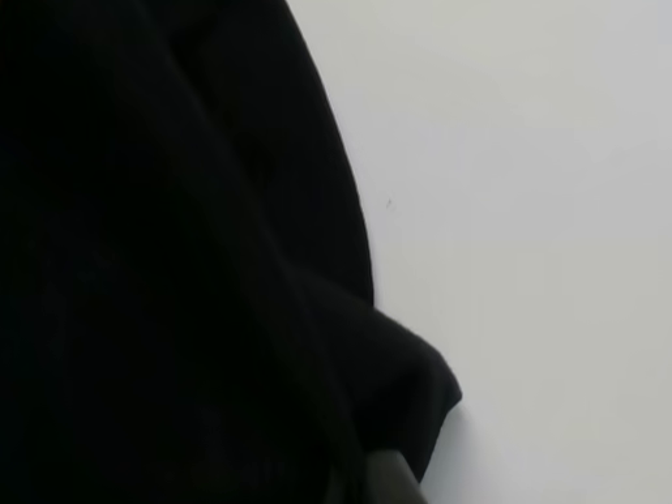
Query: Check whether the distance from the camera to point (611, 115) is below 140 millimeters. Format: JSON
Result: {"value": false}
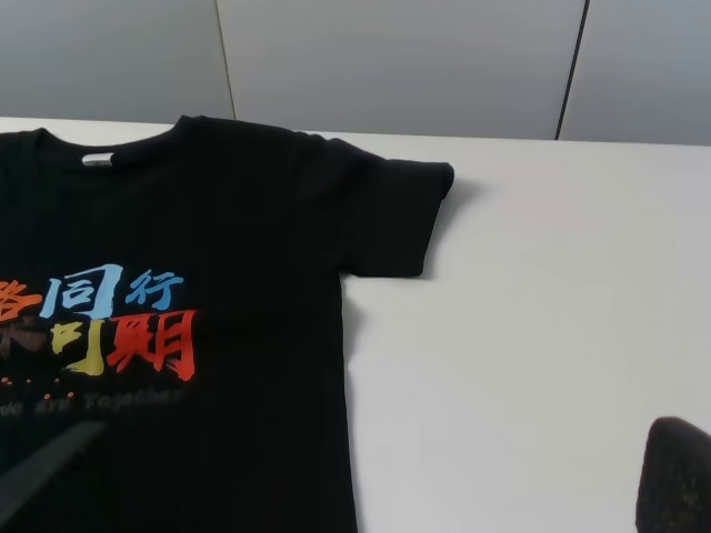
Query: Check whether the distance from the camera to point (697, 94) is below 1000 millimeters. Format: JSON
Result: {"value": true}
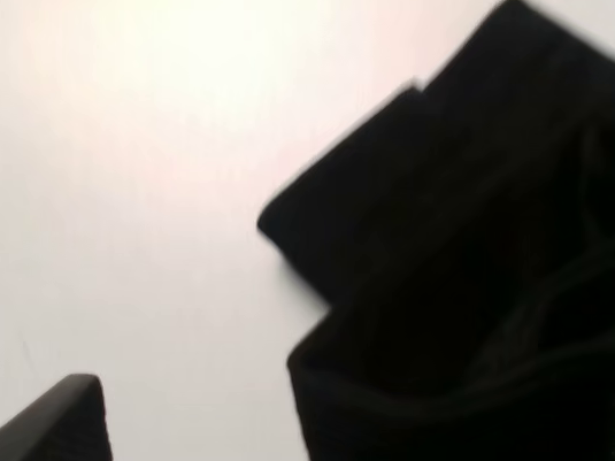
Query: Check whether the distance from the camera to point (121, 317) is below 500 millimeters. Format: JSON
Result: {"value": true}
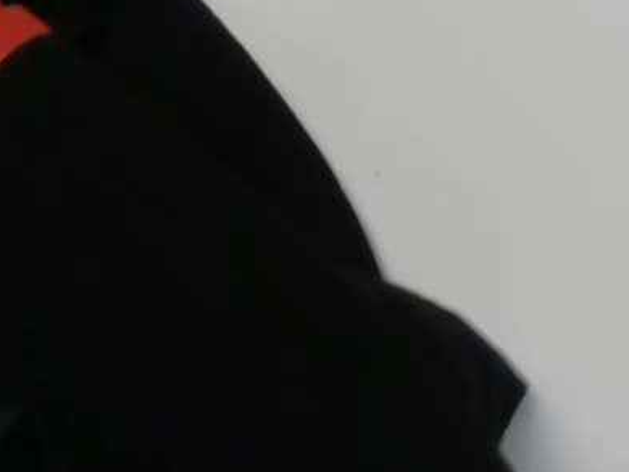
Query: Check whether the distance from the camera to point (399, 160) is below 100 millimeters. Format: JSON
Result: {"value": false}
